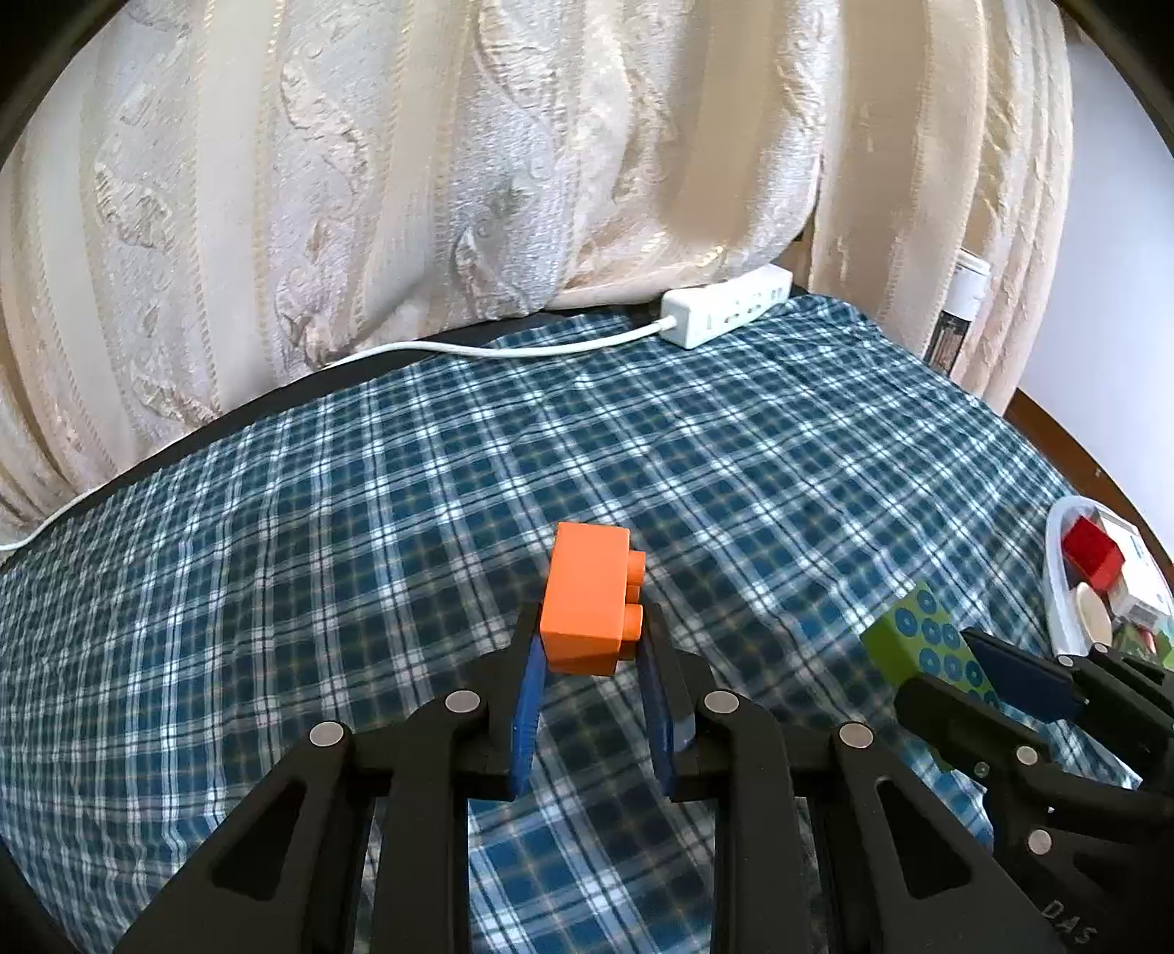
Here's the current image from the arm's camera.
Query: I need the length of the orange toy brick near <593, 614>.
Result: 3.8 cm.
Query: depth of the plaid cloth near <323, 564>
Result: 20.7 cm.
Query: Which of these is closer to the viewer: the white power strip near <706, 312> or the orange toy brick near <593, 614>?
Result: The orange toy brick.
